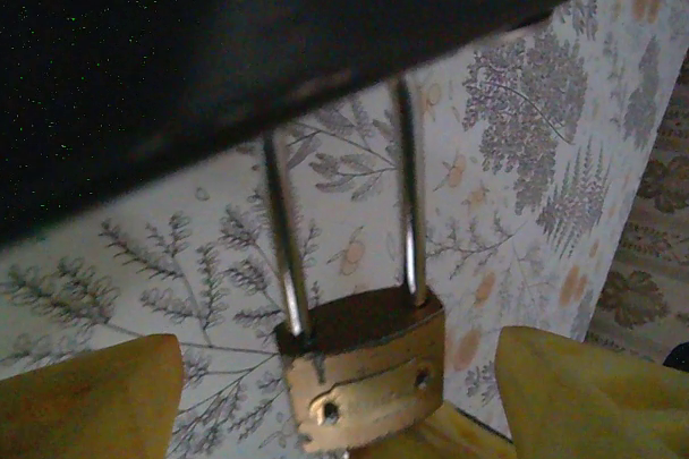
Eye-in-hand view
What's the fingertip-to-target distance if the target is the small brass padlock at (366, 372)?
1.1 centimetres
